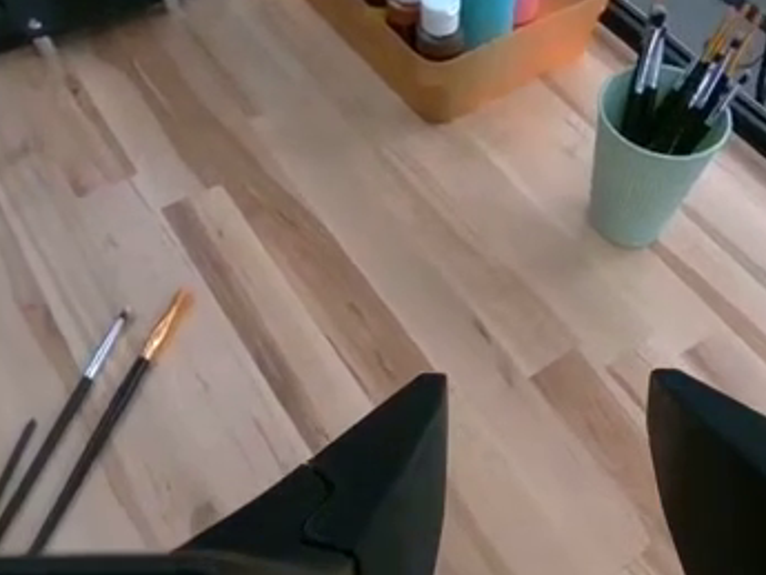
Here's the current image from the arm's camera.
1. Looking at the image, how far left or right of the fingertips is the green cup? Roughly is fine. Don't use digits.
Eight centimetres to the right
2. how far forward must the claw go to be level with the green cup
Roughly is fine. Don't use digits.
Thirty-four centimetres
